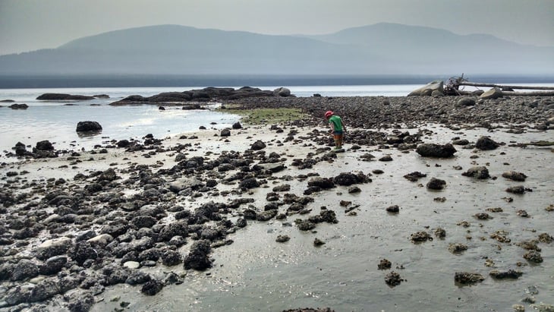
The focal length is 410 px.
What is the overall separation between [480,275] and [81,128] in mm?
34424

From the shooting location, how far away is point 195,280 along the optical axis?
801 cm

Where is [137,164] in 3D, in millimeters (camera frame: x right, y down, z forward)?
(-6615, 397, 19281)

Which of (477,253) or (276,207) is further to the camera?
(276,207)

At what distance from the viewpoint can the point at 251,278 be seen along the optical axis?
8039 mm

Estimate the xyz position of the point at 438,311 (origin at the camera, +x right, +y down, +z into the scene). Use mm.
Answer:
(2618, 2526, 6590)

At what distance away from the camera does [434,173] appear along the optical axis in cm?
1541

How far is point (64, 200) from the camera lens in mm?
12773

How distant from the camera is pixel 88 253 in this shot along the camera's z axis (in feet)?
29.2

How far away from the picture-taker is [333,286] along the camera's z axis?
24.7 ft

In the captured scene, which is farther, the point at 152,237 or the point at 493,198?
the point at 493,198

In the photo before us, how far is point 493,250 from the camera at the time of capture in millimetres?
8648

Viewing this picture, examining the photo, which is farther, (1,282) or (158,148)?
(158,148)

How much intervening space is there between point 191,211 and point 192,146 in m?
13.2

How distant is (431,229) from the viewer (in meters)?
10.0

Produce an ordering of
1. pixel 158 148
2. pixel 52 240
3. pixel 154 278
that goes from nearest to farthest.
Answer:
1. pixel 154 278
2. pixel 52 240
3. pixel 158 148

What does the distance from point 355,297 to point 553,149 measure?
53.3 ft

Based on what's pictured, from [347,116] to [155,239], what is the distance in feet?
96.1

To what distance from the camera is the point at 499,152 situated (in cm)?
1844

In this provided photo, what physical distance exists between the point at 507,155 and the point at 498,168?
2.64 meters

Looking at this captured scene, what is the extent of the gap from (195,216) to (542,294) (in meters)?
7.91

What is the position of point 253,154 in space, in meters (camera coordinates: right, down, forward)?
(-1.16, -0.08, 20.34)

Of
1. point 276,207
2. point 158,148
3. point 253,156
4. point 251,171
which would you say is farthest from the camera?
point 158,148
